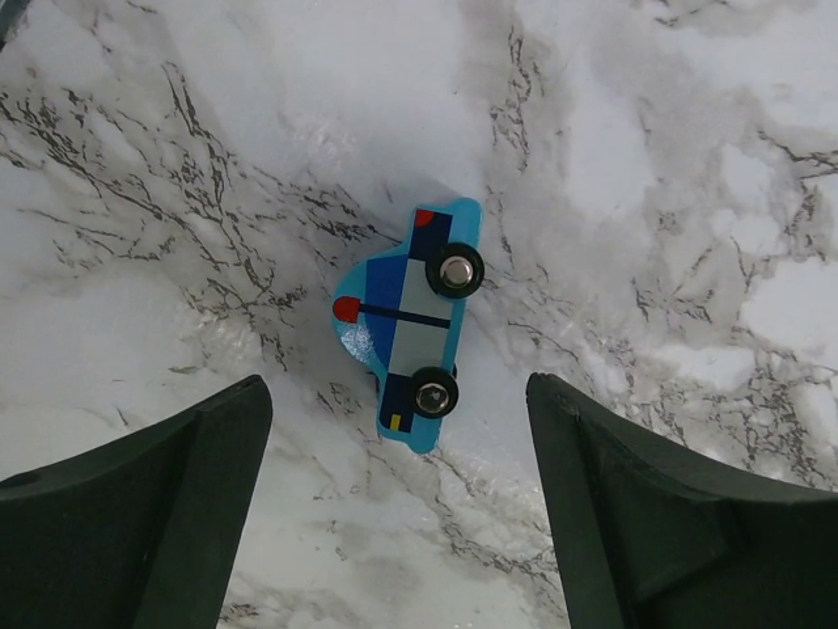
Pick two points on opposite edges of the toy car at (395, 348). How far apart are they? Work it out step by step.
True span ~ 7.3 cm
Edges: (378, 432), (425, 206)
Apparent span = sqrt((425 - 378)**2 + (432 - 206)**2) = 231 px
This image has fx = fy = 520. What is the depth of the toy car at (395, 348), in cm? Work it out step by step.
Depth = focal length * true span / apparent span = 520 * 7.3 / 231 = 16.4 cm
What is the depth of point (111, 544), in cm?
7.1
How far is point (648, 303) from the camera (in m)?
0.184
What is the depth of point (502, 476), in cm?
19.5
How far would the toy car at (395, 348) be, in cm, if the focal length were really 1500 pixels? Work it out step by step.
Depth = focal length * true span / apparent span = 1500 * 7.3 / 231 = 47.4 cm
